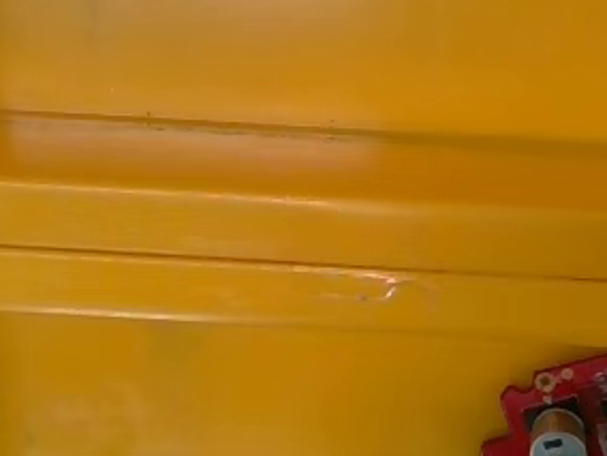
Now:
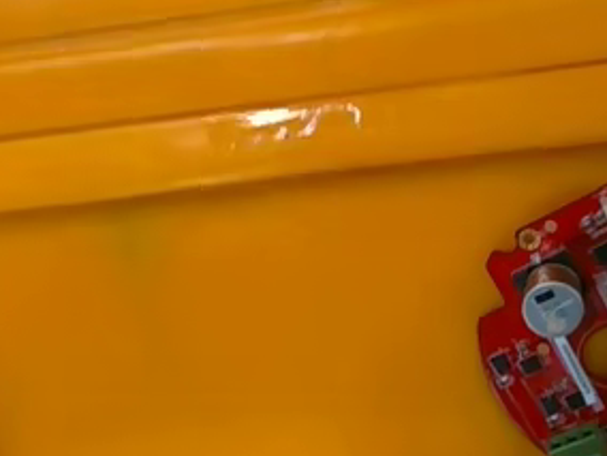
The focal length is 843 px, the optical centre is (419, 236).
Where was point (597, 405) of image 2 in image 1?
out of view
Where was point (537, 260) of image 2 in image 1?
[548, 401]
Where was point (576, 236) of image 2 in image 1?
[588, 388]
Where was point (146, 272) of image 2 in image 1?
[179, 347]
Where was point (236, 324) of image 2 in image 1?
[255, 408]
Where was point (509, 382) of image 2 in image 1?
out of view
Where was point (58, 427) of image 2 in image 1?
out of view
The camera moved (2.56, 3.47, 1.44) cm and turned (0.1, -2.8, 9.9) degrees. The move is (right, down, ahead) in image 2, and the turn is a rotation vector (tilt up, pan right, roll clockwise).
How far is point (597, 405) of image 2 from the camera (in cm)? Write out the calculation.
Match in image 1: out of view, so can't triangulate
Depth by eye ≈ 24.5 cm
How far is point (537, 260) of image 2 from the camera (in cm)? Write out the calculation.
Match in image 1: (548, 401)
Lens distortion: small
Without the rotation = (548, 401) rotated by (-0.1, 2.8, -9.9) degrees = (617, 376)
Disparity in y = 376 - 260 = 116 px
Pixels from centre = 376 - 236 = 140 px
Depth = (focal length × move down - pixels from centre × move ahead) / disparity = (843 × 3.47 - 140 × 1.44) / 116 = (2925.21 - 201.6) / 116 = 2723.61 / 116 = 23.5 cm
